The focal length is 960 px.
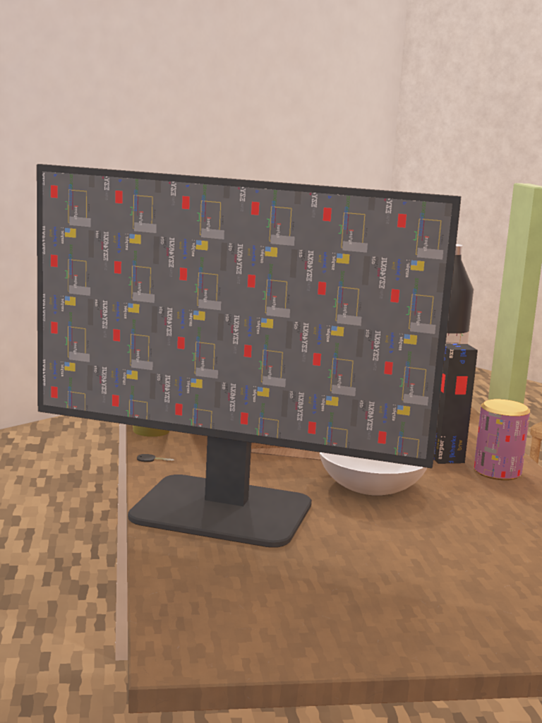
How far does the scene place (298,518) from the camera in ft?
4.148

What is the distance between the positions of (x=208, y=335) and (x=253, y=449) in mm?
351

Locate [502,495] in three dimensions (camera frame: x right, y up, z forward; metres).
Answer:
(0.341, -0.197, 1.412)

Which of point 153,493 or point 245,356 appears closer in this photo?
point 245,356

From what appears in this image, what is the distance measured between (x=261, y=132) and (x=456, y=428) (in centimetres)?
351.4

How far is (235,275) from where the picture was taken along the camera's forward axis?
1.210 meters

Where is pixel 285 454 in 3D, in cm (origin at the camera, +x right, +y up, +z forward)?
(2.3, -14.8, 152.4)

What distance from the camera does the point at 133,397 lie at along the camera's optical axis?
1.287 meters

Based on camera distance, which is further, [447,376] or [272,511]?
[447,376]

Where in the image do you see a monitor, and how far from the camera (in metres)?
(243, 326), 1.222 metres

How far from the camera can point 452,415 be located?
1.508 metres

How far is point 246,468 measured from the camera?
128.6 cm

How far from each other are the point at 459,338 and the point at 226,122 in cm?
309.4

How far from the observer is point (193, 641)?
97.7cm

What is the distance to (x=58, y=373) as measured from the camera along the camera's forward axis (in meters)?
1.308

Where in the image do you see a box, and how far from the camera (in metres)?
(455, 403), 1.504 metres

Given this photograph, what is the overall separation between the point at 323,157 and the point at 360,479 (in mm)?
4047

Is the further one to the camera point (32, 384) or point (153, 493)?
point (32, 384)

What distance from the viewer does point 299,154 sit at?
5029mm
